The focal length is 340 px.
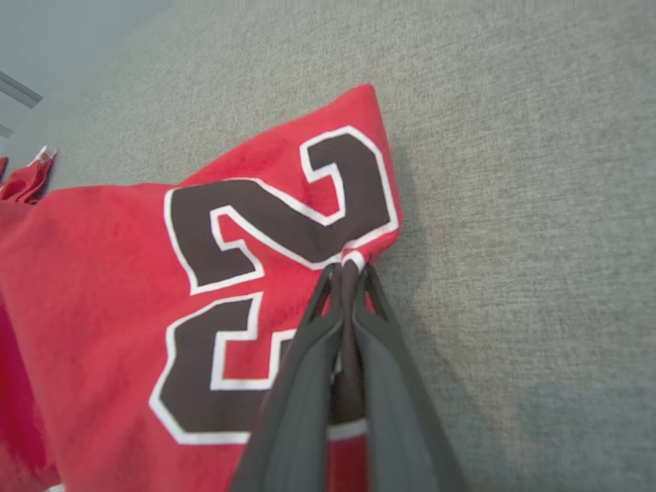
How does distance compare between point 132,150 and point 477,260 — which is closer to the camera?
point 477,260

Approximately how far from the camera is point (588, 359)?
91mm

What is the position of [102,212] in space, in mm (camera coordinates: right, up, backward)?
(-93, 14, -138)

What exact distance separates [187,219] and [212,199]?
1.2 centimetres

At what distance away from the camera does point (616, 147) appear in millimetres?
101

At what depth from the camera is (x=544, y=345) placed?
0.318ft

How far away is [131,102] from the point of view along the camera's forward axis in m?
0.275

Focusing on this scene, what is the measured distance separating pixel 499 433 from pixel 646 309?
0.176 feet

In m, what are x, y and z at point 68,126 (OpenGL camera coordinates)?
(-0.261, 0.120, -0.335)

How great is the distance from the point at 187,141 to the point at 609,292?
0.220 m

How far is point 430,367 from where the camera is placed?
11.0cm

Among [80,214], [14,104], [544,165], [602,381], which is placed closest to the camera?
[602,381]

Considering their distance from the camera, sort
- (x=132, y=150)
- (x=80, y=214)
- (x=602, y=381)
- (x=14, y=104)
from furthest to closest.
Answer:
(x=14, y=104), (x=132, y=150), (x=80, y=214), (x=602, y=381)

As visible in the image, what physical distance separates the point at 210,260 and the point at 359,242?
0.054m

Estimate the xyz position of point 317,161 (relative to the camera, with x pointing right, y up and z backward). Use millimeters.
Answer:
(-3, 26, -103)

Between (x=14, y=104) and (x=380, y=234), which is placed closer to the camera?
(x=380, y=234)

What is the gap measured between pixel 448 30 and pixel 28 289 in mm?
201

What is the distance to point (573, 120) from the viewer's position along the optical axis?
0.359 ft

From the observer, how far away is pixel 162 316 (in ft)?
0.399

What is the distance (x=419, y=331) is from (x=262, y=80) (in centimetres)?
16.5

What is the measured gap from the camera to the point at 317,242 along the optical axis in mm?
107

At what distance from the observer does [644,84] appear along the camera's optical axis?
0.337ft
